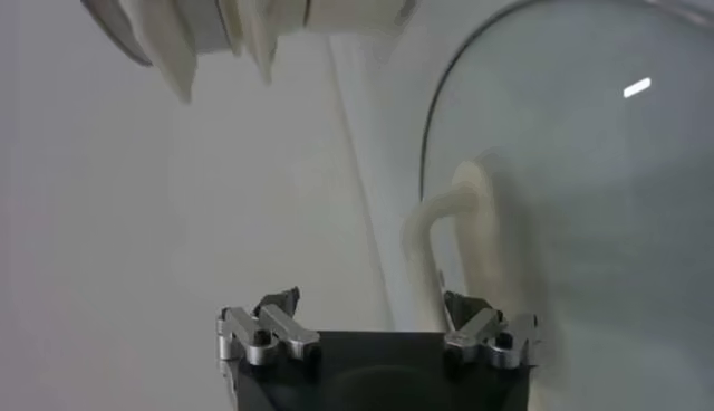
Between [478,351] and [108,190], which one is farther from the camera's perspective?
[108,190]

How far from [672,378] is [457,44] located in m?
0.225

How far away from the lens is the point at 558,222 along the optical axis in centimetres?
20.4

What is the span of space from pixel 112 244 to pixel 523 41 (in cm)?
53.1

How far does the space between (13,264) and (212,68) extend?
370mm

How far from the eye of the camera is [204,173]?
535 millimetres

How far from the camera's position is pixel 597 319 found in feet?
0.625

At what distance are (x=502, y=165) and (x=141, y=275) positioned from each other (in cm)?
47.7

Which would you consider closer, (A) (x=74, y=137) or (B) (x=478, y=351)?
(B) (x=478, y=351)

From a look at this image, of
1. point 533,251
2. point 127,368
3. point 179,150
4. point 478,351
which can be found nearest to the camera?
point 478,351

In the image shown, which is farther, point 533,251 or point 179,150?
point 179,150

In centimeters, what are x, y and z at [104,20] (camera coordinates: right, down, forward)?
(-14.5, -10.9, 20.9)

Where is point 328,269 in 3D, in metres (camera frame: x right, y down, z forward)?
(-0.043, 0.087, 0.551)

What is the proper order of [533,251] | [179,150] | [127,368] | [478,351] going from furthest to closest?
[179,150], [127,368], [533,251], [478,351]

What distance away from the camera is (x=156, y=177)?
1.705ft

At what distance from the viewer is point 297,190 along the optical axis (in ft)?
1.841

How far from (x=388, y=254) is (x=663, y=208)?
0.376m

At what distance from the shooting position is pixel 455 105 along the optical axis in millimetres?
279

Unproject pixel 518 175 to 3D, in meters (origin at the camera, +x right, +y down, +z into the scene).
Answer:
(0.100, -0.022, 0.229)

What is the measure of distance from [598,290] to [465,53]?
0.560 feet

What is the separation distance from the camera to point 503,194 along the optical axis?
24.6cm

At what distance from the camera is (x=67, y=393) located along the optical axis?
0.455 m

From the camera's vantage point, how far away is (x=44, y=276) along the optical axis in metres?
0.468
